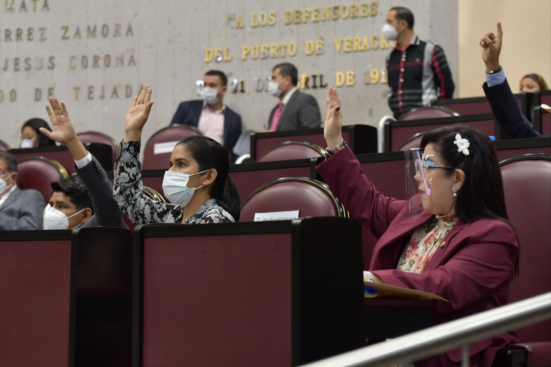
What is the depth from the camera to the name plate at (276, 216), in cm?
431.4
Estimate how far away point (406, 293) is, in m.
2.978
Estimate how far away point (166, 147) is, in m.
8.457
